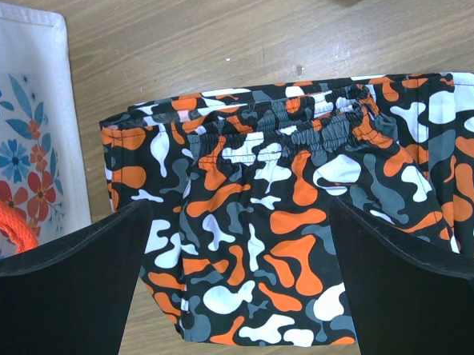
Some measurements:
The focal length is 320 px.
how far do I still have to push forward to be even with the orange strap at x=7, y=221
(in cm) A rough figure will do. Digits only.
3
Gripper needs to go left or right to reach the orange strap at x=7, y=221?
left
